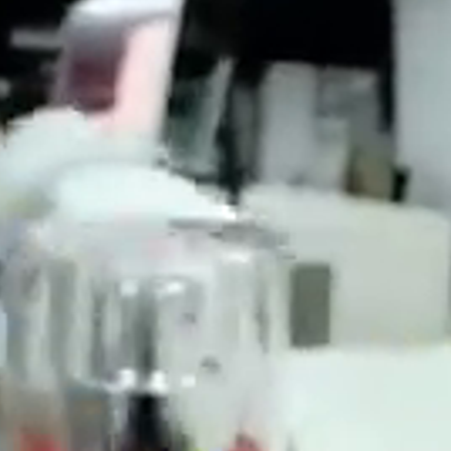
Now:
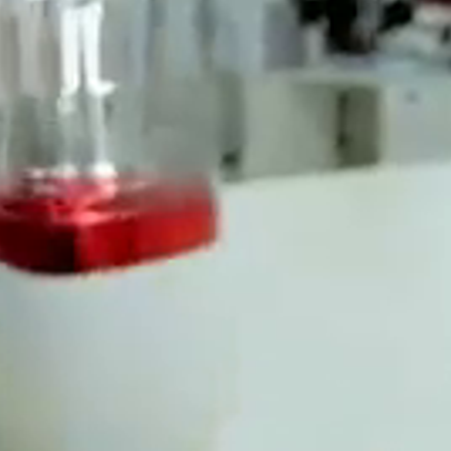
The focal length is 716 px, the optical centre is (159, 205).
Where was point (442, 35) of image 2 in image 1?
out of view
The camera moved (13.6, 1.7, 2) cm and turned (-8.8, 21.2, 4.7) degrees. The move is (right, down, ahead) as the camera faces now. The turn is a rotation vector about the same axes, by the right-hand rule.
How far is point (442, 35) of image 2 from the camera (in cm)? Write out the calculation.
In image 1: out of view, so can't triangulate
Depth by eye ~ 457.3 cm
